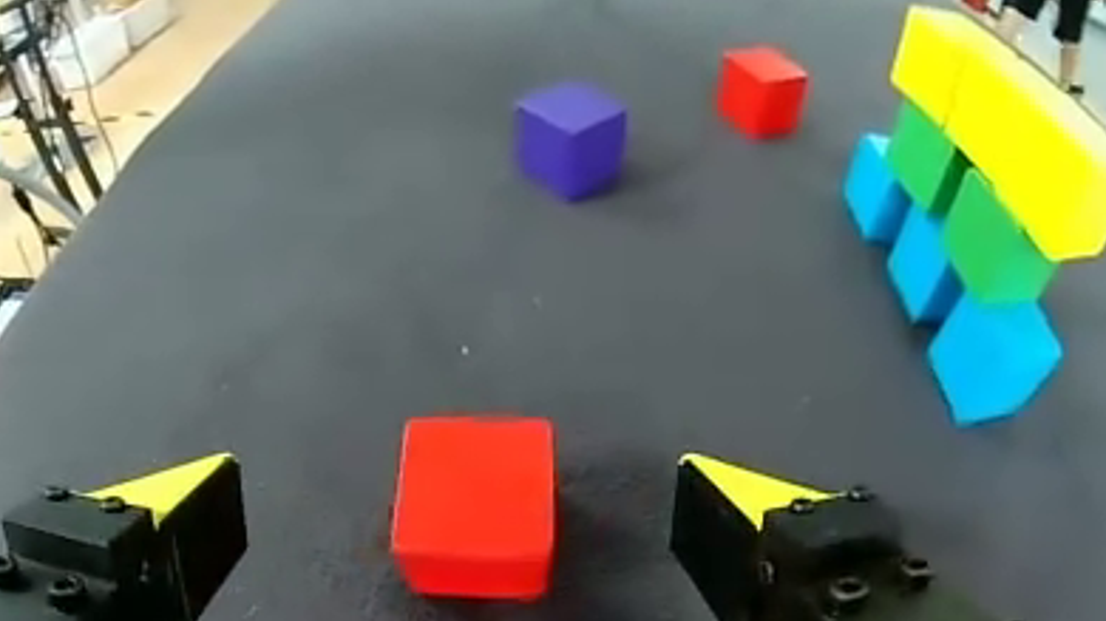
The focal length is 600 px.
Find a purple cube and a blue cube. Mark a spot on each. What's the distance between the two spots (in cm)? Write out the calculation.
Purple cube: at (565, 126), depth ≈ 20.2 cm
Blue cube: at (993, 353), depth ≈ 12.1 cm
Gap across the image ≈ 13.6 cm
Depth gap = 20.2 - 12.1 = 8.1 cm
Distance = sqrt(gap across the image^2 + depth gap^2) = sqrt(13.6^2 + 8.1^2) = 15.8 cm
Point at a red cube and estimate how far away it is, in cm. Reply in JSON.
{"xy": [477, 474], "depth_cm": 10.1}
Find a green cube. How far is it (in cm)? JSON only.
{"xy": [993, 259], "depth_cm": 12.2}
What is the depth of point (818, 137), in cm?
24.6
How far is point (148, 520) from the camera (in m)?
0.072
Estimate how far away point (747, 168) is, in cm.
22.9
